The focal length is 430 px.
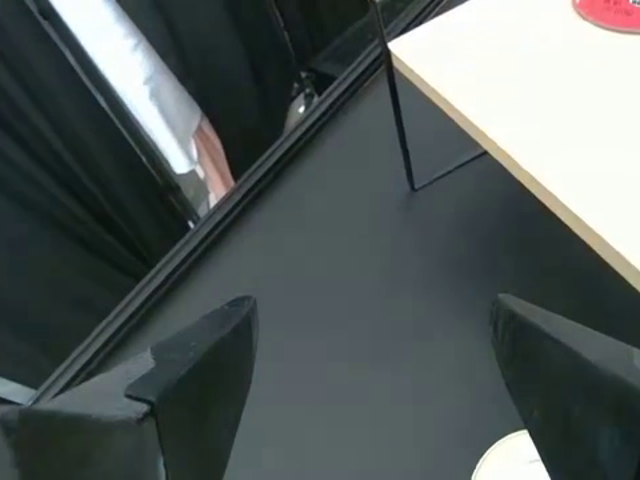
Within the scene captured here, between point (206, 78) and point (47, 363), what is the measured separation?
0.95m

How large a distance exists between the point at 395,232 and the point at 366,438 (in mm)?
170

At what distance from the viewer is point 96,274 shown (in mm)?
1311

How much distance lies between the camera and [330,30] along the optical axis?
1844 mm

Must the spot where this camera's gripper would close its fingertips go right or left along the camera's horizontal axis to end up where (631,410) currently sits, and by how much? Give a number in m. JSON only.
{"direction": "right", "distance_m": 0.032}

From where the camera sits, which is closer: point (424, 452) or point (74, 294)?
point (424, 452)

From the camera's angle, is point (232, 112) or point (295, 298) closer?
point (295, 298)

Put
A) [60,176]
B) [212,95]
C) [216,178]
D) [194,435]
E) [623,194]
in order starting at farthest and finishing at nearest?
[216,178], [212,95], [60,176], [623,194], [194,435]

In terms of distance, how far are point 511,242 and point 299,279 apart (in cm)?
17.9

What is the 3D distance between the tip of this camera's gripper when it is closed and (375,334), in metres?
0.23

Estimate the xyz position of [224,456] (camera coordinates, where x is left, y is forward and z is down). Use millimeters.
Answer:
(19, 86, 44)

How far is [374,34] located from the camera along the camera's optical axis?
3.452ft

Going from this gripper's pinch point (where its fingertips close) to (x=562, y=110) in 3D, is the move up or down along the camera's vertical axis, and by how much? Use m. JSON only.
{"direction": "up", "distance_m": 0.084}

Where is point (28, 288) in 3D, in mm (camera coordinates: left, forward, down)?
(774, 1156, 130)

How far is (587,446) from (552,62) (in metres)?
0.22

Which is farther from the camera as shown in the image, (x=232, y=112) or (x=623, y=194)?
(x=232, y=112)

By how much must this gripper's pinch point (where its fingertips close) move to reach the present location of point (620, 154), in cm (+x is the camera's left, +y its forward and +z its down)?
(-11.9, 7.6, -5.8)

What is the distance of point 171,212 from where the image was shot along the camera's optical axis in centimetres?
148.1

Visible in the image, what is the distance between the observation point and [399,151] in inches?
17.02

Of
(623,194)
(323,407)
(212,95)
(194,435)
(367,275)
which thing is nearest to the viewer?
(194,435)

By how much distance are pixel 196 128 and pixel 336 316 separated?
3.526ft

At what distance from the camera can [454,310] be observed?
32.3cm

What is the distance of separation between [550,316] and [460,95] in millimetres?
179

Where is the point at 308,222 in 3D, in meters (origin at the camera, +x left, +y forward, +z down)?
(0.011, 0.419, -0.017)

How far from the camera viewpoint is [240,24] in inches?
58.03

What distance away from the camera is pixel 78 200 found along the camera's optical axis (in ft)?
3.90

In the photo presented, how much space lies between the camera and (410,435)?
284 mm
